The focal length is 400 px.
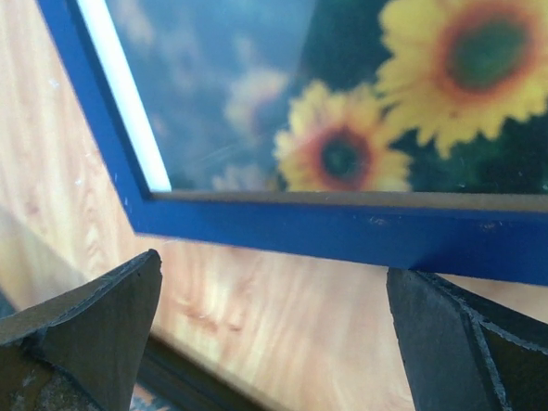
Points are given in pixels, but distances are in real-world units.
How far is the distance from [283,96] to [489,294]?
0.097 metres

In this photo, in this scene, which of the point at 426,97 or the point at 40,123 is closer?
the point at 426,97

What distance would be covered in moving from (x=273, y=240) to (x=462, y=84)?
0.284 feet

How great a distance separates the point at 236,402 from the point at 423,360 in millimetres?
179

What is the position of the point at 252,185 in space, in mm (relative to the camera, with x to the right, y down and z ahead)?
(-9, -8, 162)

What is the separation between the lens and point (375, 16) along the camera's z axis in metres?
0.110

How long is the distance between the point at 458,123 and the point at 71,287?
13.87 inches

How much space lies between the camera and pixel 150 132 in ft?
0.603

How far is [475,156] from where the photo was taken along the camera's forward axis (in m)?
0.111

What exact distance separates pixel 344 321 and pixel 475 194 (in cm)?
8.9

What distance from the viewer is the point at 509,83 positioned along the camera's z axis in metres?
0.099

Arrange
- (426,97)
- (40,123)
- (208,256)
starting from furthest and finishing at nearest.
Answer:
(40,123)
(208,256)
(426,97)

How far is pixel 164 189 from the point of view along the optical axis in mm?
192

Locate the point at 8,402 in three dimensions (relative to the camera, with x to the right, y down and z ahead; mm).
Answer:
(-43, 32, 63)

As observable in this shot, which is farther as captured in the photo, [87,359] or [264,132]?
[264,132]

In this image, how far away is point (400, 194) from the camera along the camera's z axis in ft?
0.417

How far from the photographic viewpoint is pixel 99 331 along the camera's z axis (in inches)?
3.77

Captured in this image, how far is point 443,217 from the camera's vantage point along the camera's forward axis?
116 mm

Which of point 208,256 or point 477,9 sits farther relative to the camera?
point 208,256

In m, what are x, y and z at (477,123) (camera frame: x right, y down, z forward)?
(0.055, -0.022, 0.108)

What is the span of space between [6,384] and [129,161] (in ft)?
0.448

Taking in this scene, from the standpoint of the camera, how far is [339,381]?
20.1 cm

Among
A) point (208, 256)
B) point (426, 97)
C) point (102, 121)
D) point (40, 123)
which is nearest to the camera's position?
point (426, 97)
